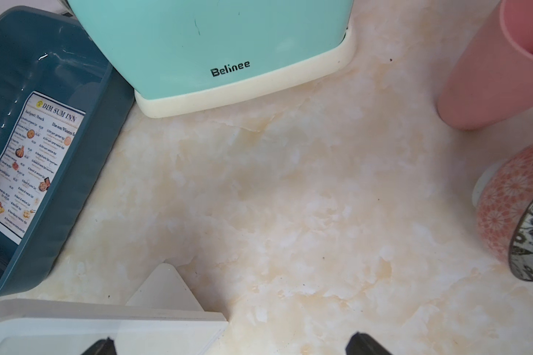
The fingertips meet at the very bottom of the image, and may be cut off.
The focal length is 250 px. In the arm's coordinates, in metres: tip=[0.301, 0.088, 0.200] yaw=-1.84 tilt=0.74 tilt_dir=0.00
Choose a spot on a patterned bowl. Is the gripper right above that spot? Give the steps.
Patterned bowl: at (524, 228)
Where the gripper would land: (276, 304)
Gap right in the image ≈ 0.181 m
Gap up in the image ≈ 0.058 m
Image right, in the arm's axes = (cos(yaw), sin(yaw)) = (cos(-1.84), sin(-1.84)) = (-0.266, -0.964)
Image up, in the arm's axes = (-sin(yaw), cos(yaw)) = (0.964, -0.266)
Move = gap right × image right + gap up × image up = 0.181 × (-0.266, -0.964) + 0.058 × (0.964, -0.266) = (0.008, -0.190) m
New position = tip + move = (0.301, 0.088) + (0.008, -0.190) = (0.309, -0.102) m
Length of the move = √(0.008² + (-0.190)²) = 0.190 m
Lined up (within 0.02 m)? 0.190 ≥ 0.02, so no
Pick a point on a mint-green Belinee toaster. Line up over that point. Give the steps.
Mint-green Belinee toaster: at (199, 54)
Where the gripper would land: (276, 304)
Gap right in the image ≈ -0.063 m
Gap up in the image ≈ 0.235 m
Image right, in the arm's axes = (cos(yaw), sin(yaw)) = (cos(-1.84), sin(-1.84)) = (-0.266, -0.964)
Image up, in the arm's axes = (-sin(yaw), cos(yaw)) = (0.964, -0.266)
Move = gap right × image right + gap up × image up = -0.063 × (-0.266, -0.964) + 0.235 × (0.964, -0.266) = (0.243, -0.002) m
New position = tip + move = (0.301, 0.088) + (0.243, -0.002) = (0.544, 0.086) m
Length of the move = √(0.243² + (-0.002)²) = 0.243 m
Lined up already (within 0.02 m)? 0.243 ≥ 0.02, so no
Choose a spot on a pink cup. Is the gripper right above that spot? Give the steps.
Pink cup: at (495, 70)
Where the gripper would land: (276, 304)
Gap right in the image ≈ 0.181 m
Gap up in the image ≈ 0.171 m
Image right, in the arm's axes = (cos(yaw), sin(yaw)) = (cos(-1.84), sin(-1.84)) = (-0.266, -0.964)
Image up, in the arm's axes = (-sin(yaw), cos(yaw)) = (0.964, -0.266)
Move = gap right × image right + gap up × image up = 0.181 × (-0.266, -0.964) + 0.171 × (0.964, -0.266) = (0.117, -0.220) m
New position = tip + move = (0.301, 0.088) + (0.117, -0.220) = (0.418, -0.132) m
Length of the move = √(0.117² + (-0.220)²) = 0.249 m
Lined up (within 0.02 m)? 0.249 ≥ 0.02, so no
